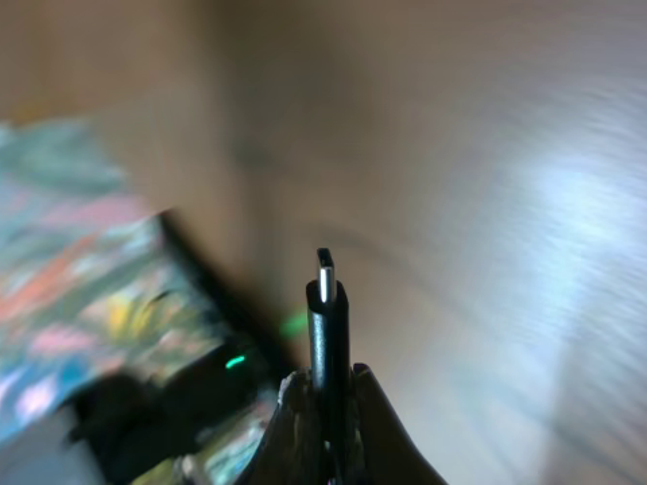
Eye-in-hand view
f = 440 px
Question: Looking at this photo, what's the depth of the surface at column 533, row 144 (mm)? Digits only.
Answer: 143

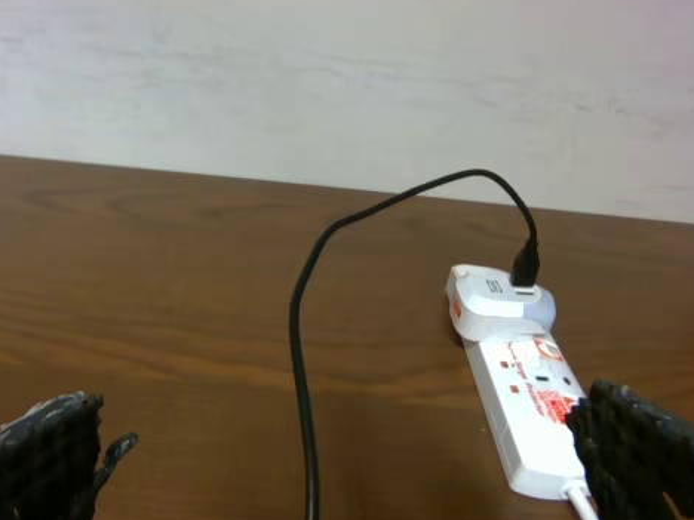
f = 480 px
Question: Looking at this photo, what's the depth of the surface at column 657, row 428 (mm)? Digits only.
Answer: 74

